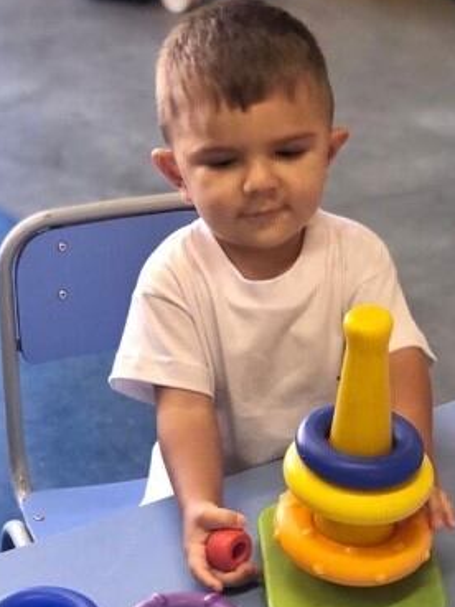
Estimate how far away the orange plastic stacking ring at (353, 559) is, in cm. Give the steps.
Edge pixels: (274, 533), (430, 555)
True size: about 9.3 cm
Size in the image = sqrt((430 - 274)^2 + (555 - 533)^2) = 158 px
Focal length: about 1470 px
Distance = focal length * true size / size in the image = 1470 * 9.3 / 158 = 86.5 cm
